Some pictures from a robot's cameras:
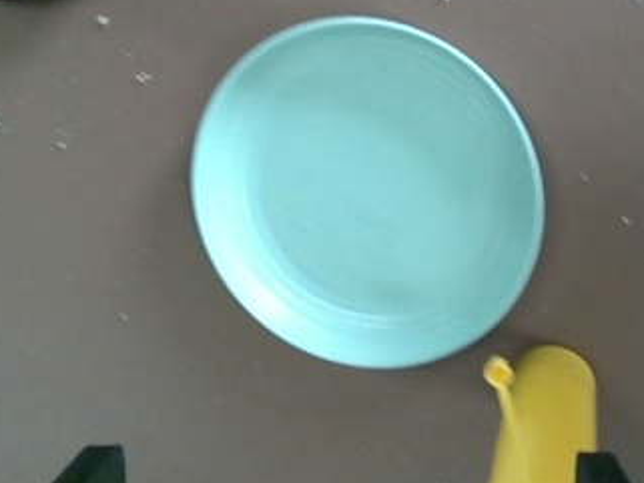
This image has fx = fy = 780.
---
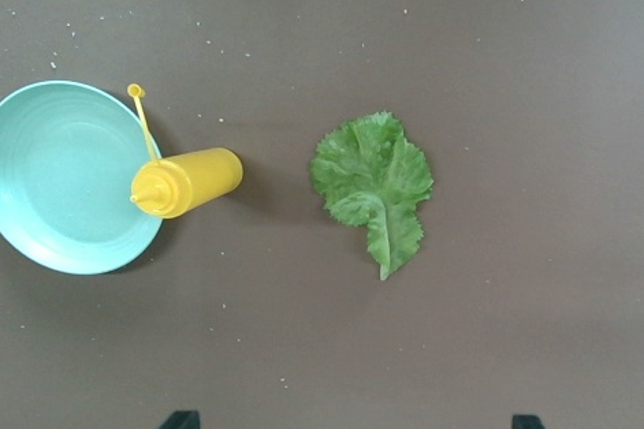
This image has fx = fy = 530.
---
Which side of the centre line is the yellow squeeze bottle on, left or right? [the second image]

Left.

